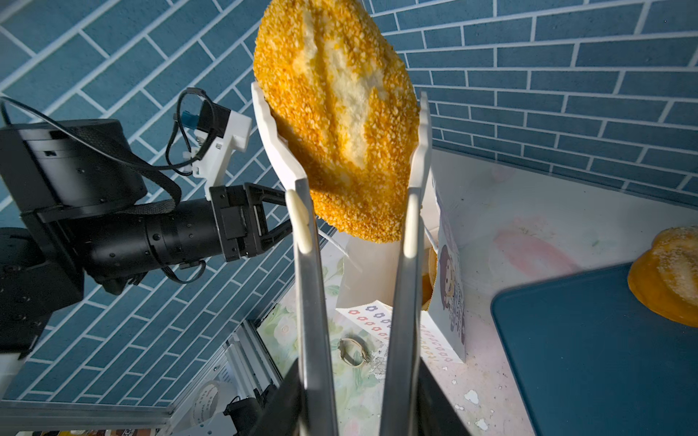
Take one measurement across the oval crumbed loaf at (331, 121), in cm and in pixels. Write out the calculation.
Physical span ≈ 7.4 cm
Edge pixels: (287, 140), (413, 88)
Apparent span = √((413 − 287)² + (140 − 88)²) = 136 px
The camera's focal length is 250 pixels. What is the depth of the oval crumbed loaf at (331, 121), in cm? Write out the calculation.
Depth = focal length × physical span / apparent span = 250 × 7.4 / 136 = 13.6 cm
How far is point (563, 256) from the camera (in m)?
0.463
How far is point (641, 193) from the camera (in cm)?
47.5
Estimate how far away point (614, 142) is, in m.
0.444
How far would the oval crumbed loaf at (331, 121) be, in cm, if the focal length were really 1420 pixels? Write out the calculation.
Depth = focal length × physical span / apparent span = 1420 × 7.4 / 136 = 77.3 cm
